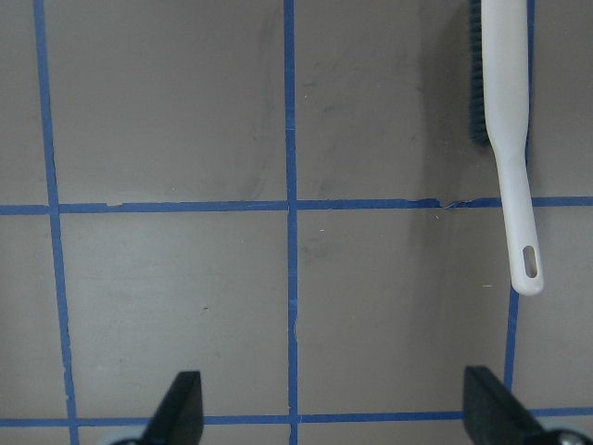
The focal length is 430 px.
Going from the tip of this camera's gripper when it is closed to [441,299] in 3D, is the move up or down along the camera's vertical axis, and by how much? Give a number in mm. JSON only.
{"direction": "down", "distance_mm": 26}

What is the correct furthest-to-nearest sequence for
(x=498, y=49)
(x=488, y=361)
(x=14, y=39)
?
(x=488, y=361), (x=14, y=39), (x=498, y=49)

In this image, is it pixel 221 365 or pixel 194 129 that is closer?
pixel 194 129

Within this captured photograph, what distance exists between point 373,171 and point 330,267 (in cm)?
11.1

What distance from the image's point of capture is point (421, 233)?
45.1 centimetres

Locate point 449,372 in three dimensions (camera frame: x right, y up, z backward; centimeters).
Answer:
(16.4, -16.9, -47.4)

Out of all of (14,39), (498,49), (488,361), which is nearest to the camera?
(498,49)

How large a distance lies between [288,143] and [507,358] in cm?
33.6

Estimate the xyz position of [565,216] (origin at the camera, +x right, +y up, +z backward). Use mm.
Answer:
(278, 3, -450)

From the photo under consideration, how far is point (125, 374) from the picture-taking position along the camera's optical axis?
469 mm

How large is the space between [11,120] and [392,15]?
0.39 metres

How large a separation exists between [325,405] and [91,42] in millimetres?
450

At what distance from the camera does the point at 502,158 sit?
0.39 meters

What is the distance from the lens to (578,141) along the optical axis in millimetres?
439

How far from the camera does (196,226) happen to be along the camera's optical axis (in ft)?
1.46

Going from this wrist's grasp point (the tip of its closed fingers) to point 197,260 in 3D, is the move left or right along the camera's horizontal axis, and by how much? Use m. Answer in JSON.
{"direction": "left", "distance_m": 0.121}

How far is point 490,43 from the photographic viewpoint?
377 millimetres

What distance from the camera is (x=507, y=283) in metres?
0.46

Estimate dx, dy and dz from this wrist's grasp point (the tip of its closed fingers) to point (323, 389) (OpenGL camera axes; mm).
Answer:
(13, -129, -315)

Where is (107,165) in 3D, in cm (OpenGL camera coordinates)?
(-19.7, 5.5, -43.5)

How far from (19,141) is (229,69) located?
0.22m

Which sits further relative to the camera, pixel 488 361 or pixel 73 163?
pixel 488 361

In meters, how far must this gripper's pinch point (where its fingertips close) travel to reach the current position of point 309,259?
0.29

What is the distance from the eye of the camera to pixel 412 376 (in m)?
0.47

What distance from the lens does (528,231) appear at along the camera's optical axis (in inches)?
14.60

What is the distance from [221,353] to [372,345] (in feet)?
0.54

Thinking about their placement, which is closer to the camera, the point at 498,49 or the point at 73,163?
the point at 498,49
